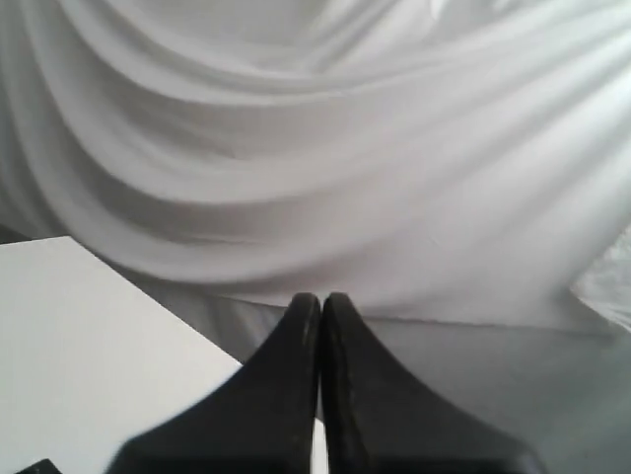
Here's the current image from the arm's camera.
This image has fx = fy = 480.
In this picture, how far from the camera is the spot at pixel (269, 196) in mm?
=> 1374 mm.
which one closer to camera, the spot at pixel (534, 240) or the spot at pixel (92, 402)?
=> The spot at pixel (92, 402).
Give me the range from the camera to the spot at pixel (124, 361). [mm]
=> 814 mm.
